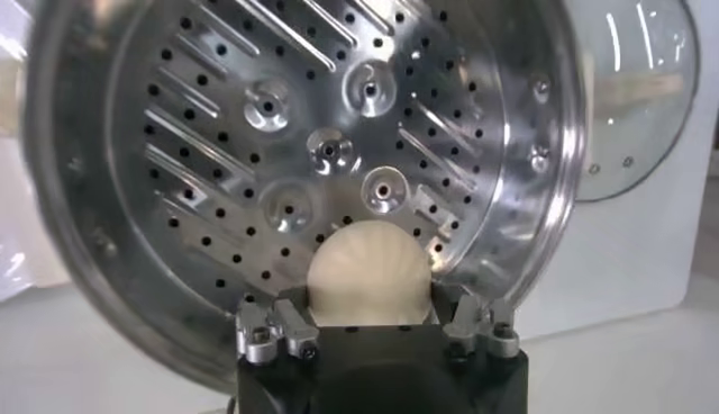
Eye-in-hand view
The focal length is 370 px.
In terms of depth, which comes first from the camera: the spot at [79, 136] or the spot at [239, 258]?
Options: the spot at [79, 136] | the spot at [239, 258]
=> the spot at [79, 136]
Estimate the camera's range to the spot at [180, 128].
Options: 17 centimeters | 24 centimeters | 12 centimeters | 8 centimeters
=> 24 centimeters
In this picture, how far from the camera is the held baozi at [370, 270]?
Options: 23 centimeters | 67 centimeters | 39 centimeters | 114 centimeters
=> 23 centimeters
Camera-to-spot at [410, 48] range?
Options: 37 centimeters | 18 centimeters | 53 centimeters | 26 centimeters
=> 26 centimeters
